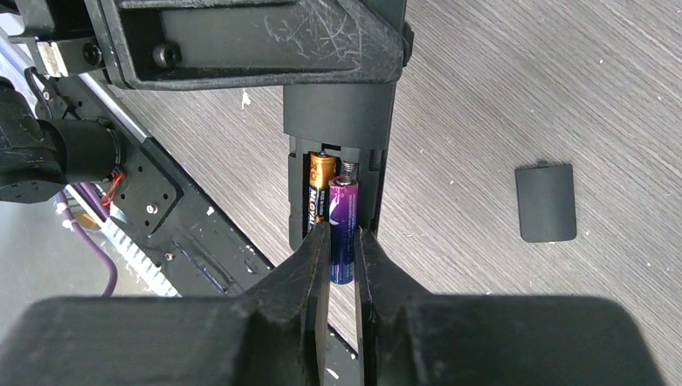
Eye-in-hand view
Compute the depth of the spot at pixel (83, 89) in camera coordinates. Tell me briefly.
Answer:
39.7 cm.
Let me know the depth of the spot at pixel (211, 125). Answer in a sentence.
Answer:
It's about 36.2 cm away.
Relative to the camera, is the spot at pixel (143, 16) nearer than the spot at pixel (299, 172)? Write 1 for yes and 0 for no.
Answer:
1
